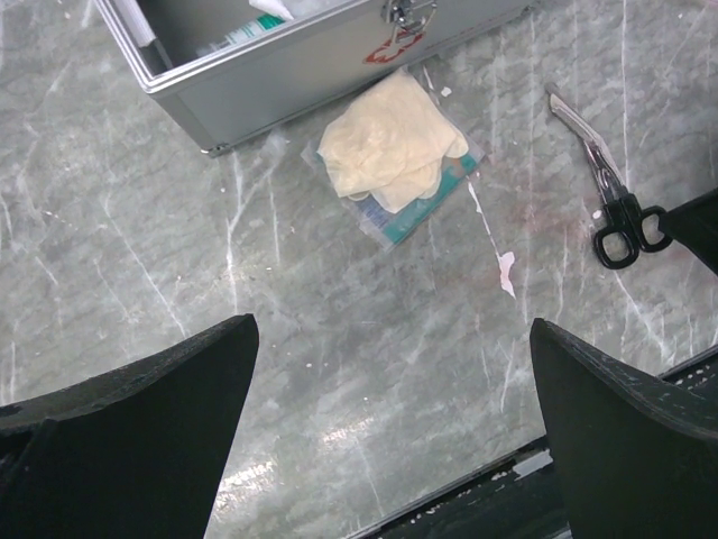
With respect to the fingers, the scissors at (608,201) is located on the right.
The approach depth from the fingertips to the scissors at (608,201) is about 189mm.
